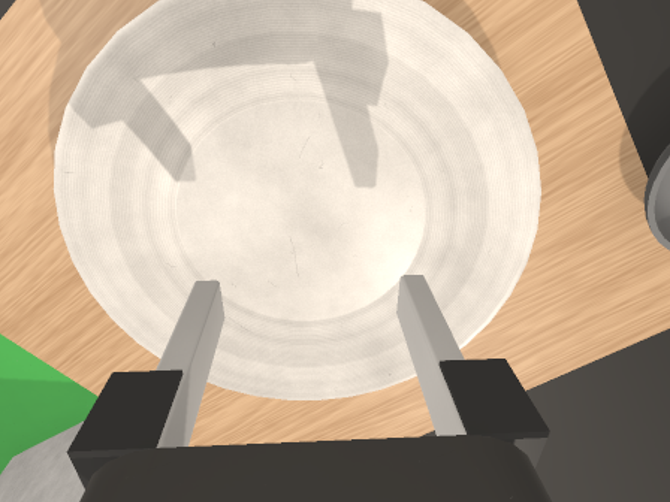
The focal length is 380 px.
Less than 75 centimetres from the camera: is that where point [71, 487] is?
no
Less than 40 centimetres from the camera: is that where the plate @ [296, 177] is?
yes
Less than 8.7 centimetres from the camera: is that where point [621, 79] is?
no
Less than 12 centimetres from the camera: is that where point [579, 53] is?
no
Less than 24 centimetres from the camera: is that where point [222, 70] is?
yes
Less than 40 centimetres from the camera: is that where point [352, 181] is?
yes
